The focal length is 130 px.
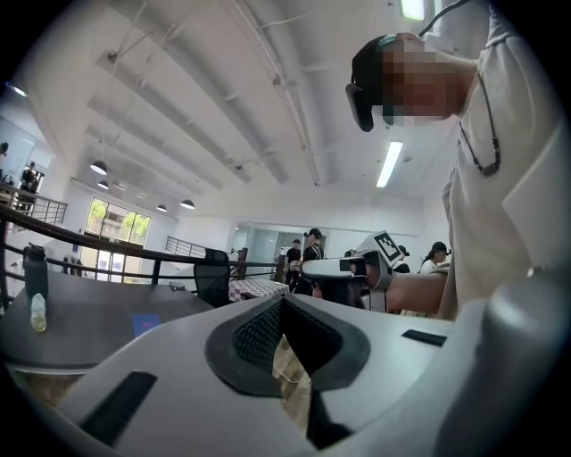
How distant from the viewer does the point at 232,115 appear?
216.6cm

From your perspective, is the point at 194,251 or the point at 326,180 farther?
the point at 194,251

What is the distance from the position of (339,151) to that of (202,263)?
10.735 ft

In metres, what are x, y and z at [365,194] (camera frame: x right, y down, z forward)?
(2.342, -0.978, 3.414)

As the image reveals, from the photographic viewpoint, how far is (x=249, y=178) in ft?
15.475

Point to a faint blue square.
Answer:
[146, 324]

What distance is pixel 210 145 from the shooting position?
3275mm

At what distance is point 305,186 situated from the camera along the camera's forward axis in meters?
4.112

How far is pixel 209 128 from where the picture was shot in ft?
8.777

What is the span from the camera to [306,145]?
2520 mm

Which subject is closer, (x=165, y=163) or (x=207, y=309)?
(x=207, y=309)

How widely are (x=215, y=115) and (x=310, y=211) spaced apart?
11.286ft

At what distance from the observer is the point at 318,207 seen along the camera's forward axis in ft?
12.498

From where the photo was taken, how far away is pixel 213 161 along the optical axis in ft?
12.699

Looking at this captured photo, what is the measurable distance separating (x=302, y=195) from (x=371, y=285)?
4082 millimetres

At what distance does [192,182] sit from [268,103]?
15.755 ft

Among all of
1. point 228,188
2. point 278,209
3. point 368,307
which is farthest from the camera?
point 228,188

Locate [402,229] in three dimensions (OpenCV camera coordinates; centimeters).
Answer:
(313.4, 3.1, 283.9)
